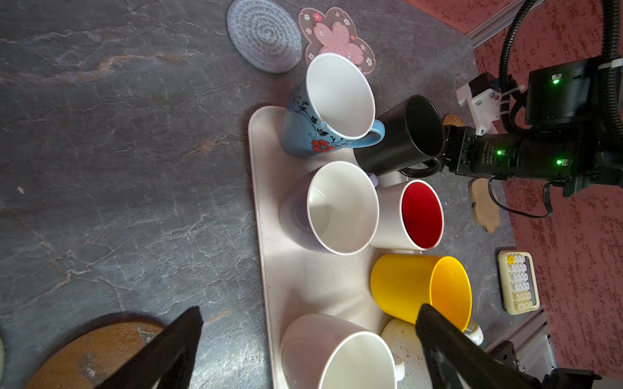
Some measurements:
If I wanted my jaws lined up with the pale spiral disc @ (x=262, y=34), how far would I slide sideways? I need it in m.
left by 0.062
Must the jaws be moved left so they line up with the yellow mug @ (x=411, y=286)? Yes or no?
no
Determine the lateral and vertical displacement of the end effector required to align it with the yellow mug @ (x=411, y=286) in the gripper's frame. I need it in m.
right by 0.119, then down by 0.116
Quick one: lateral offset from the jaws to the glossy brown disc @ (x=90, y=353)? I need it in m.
left by 0.173
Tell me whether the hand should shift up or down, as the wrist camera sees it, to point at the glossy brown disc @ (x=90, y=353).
down
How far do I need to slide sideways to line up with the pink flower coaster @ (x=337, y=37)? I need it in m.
right by 0.048
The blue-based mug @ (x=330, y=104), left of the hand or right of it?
right
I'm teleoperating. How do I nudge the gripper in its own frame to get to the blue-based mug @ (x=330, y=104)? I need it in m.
right by 0.026, then up by 0.058, then forward by 0.217
